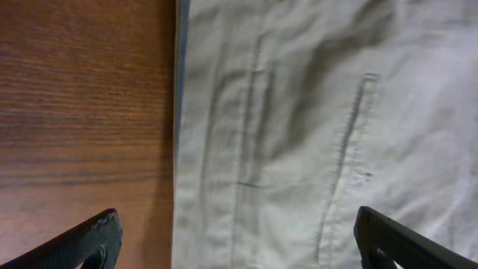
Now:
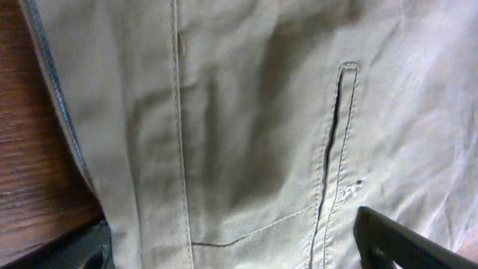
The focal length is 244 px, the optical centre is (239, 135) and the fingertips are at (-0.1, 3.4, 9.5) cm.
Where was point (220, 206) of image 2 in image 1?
[263, 157]
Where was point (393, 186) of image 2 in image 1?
[399, 190]
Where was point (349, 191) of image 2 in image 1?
[360, 179]
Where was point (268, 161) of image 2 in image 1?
[302, 133]
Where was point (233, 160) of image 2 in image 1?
[278, 126]
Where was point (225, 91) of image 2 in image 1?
[280, 79]
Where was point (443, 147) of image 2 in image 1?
[447, 166]
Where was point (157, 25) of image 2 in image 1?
[249, 29]
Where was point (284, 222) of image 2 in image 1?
[306, 186]
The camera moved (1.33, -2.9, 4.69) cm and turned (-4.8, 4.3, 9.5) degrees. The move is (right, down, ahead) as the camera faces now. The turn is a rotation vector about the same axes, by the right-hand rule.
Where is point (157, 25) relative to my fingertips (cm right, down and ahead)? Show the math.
Same point in image 1: (249, 29)
Lens distortion: small
Corrected for the turn = (249, 29) rotated by (4.8, -4.3, -9.5) degrees = (211, 5)
Parallax in x = 211 - 157 = 54 px
Pixels from centre = 211 - 239 = -28 px
Depth = (focal length · move right - pixels from centre · move ahead) / parallax = (244 · 1.33 - (-28) · 4.69) / 54 = (324.52 - (-131.32)) / 54 = 455.84 / 54 = 8.4 cm
Right of the camera = (x - centre x) · depth / focal length = (157 - 239) · 8.4 / 244 = -2.8 cm
Down from the camera = (y - centre y) · depth / focal length = (25 - 135) · 8.4 / 244 = -3.8 cm
From the fingertips = (right, down, depth) - fingertips = (-2.8, -3.8, 8.4) - (-0.1, 3.4, 9.5) = (-2.7, -7.2, -1.1) cm
Would the fingertips close on that exact spot? no
